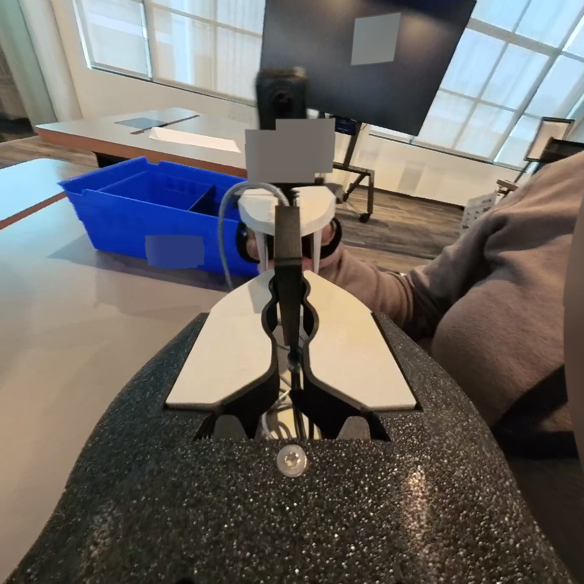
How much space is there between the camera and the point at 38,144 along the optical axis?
2720mm

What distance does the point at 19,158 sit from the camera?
7.594ft

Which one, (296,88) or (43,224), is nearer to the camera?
(296,88)

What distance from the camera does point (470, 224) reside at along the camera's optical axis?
7.512 ft

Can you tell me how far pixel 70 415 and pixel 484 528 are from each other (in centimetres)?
28.8

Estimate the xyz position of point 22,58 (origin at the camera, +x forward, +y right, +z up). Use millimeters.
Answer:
(2681, -2944, 2555)

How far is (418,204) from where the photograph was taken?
4.02 metres

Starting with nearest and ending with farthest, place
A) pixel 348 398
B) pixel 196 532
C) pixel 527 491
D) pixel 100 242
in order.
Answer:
pixel 196 532, pixel 348 398, pixel 527 491, pixel 100 242

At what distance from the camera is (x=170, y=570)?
36mm

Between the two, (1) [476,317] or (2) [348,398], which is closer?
(2) [348,398]

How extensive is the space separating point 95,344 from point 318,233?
0.891 ft

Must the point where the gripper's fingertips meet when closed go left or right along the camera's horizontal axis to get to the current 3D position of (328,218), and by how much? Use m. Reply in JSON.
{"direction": "right", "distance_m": 0.023}

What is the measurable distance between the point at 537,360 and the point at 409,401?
212 millimetres

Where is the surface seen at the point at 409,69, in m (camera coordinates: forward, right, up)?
(2.227, 1.068, 2.025)

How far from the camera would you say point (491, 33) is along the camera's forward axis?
10.216 feet

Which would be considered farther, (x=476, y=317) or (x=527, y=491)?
(x=476, y=317)

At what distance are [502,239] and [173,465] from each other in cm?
35.2

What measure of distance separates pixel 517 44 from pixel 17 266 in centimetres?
542.7

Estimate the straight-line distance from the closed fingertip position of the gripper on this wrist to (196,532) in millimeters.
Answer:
115

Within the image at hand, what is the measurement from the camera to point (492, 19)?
3.04m

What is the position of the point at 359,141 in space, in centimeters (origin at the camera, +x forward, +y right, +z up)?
(352.4, 97.8, 215.9)

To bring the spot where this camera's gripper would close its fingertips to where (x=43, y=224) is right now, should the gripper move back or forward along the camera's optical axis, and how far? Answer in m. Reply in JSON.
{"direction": "forward", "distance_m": 0.273}

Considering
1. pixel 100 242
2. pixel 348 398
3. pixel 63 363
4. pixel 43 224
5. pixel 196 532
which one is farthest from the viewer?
pixel 43 224

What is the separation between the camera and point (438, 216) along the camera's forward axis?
371.1 cm

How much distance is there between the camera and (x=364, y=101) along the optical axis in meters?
2.34

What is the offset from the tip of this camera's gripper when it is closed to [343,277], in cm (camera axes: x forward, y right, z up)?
(17.3, 6.7, 0.8)
